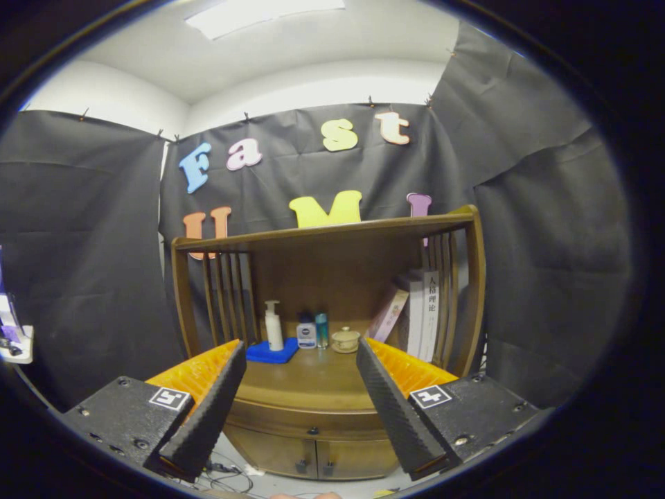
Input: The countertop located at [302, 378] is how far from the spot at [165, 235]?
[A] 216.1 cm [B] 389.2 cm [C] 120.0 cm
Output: C
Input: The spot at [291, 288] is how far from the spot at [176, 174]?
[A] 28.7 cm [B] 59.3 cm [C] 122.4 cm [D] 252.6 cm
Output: C
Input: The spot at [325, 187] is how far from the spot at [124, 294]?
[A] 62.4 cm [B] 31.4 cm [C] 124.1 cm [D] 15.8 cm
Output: C
